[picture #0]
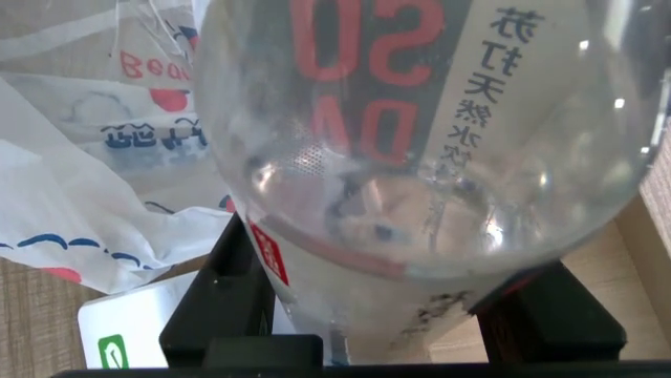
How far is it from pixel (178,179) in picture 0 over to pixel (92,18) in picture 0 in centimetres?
Roughly 10.7 cm in a straight line.
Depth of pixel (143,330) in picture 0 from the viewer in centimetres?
Roughly 13.5 cm from the viewpoint.
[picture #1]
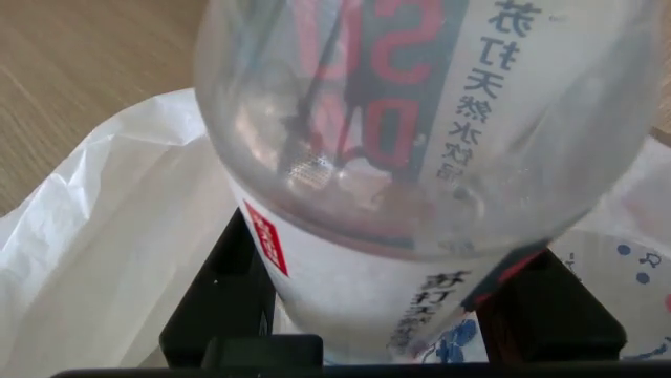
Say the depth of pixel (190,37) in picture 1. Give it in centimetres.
That's 36.2 cm.
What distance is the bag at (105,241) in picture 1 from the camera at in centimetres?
Maybe 15.5 cm.
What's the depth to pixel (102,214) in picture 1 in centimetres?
Looks like 15.2 cm.
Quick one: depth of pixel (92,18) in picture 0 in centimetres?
Looks like 20.4 cm.
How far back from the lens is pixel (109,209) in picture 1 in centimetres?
Looks like 15.2 cm.
